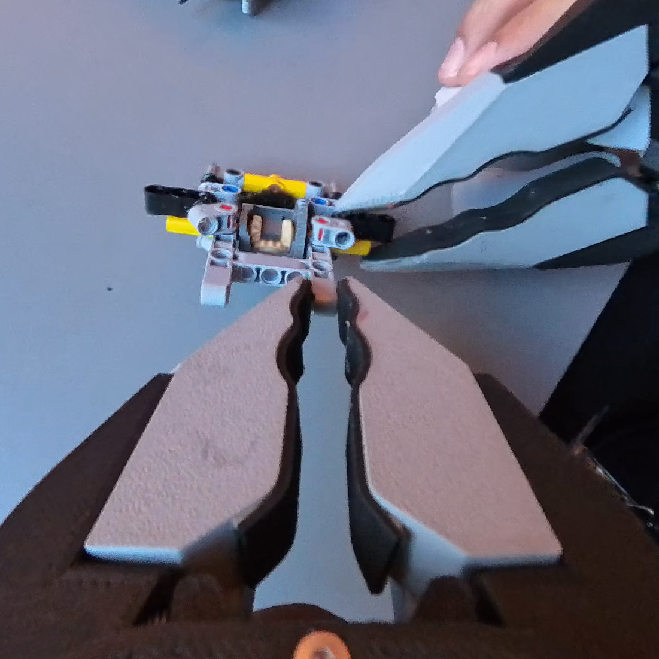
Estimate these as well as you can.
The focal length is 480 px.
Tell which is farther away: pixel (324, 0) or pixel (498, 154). pixel (324, 0)
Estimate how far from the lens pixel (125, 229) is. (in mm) 194 millimeters
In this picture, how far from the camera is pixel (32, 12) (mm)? 207 millimeters
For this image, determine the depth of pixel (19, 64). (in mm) 200 millimeters
